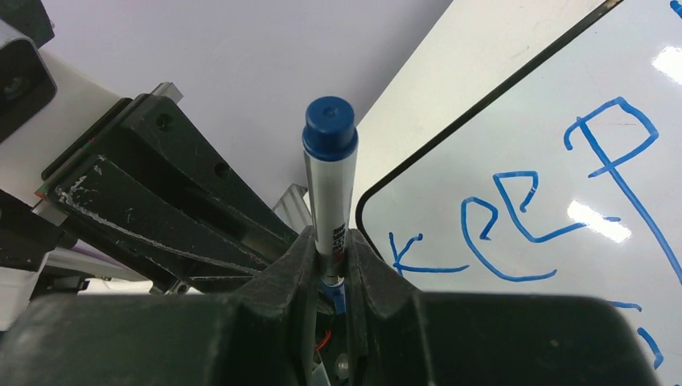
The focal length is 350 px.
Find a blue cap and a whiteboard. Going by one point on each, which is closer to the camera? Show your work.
Blue cap: at (330, 133), depth ≈ 6.6 cm
Whiteboard: at (527, 207), depth ≈ 20.8 cm
Comparison: 6.6 < 20.8
Closer to the camera: blue cap
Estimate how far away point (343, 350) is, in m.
0.453
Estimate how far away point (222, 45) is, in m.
0.530
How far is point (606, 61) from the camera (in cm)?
18.1
